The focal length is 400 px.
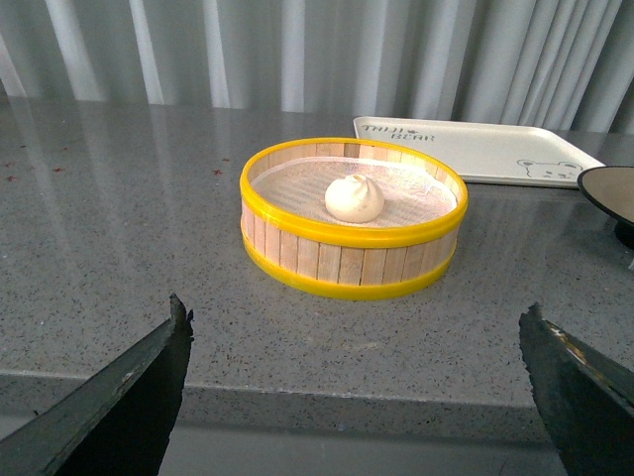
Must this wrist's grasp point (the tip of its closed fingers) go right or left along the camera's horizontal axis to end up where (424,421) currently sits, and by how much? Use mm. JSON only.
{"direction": "right", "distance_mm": 62}

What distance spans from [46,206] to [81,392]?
0.452 m

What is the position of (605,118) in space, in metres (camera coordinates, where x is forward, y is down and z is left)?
(0.817, -0.262, -0.604)

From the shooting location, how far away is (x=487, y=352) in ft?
0.937

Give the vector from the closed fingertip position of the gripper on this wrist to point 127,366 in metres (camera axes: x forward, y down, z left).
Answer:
(-0.026, 0.002, 0.045)

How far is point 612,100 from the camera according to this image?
31.31 inches

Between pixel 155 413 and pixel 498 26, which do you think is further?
pixel 498 26

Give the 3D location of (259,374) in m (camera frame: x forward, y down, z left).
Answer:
(0.260, 0.086, 0.038)

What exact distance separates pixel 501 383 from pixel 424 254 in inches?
4.30

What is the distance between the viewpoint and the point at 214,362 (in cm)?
26.7

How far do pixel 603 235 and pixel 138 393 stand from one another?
0.521m

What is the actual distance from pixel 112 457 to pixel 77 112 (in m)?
0.860

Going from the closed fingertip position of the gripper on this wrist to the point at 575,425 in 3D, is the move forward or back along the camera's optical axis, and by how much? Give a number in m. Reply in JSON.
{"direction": "back", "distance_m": 0.020}

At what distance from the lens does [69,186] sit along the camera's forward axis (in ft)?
1.575

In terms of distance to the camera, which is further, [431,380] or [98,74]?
[98,74]

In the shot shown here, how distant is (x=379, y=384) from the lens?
0.847 feet

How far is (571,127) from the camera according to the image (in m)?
0.837

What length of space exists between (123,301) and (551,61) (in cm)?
81.0

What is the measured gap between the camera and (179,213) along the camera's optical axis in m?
0.435

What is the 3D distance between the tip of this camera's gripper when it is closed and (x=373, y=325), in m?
0.209

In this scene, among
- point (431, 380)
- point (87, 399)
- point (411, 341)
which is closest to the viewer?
point (87, 399)

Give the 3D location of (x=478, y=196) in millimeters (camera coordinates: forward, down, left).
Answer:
(519, -62, -214)

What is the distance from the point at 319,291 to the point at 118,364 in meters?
0.254

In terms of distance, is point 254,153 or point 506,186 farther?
point 254,153

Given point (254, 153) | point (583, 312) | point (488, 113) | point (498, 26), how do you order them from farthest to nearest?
1. point (488, 113)
2. point (498, 26)
3. point (254, 153)
4. point (583, 312)

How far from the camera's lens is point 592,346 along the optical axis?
297 mm

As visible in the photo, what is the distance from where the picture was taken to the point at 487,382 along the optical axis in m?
0.263
